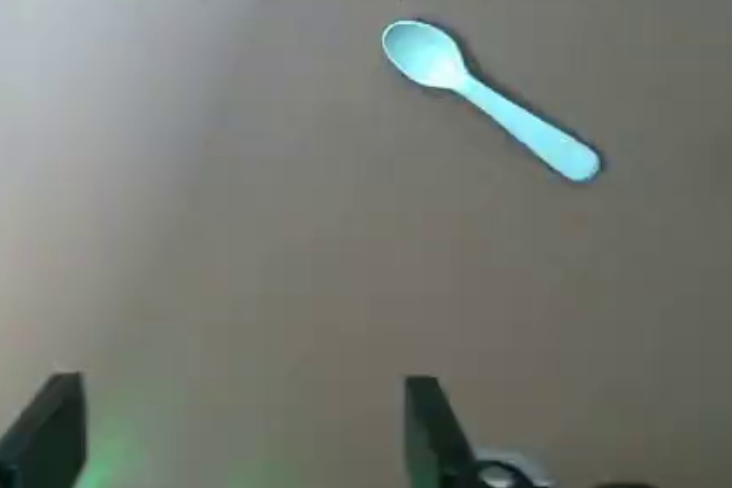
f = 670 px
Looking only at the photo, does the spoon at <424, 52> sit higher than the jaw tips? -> yes
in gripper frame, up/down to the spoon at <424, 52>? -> 0.089 m up
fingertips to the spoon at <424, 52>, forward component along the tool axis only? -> 0.264 m
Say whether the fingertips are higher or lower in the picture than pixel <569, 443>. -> higher
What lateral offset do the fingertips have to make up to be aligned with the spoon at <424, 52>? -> 0.092 m right
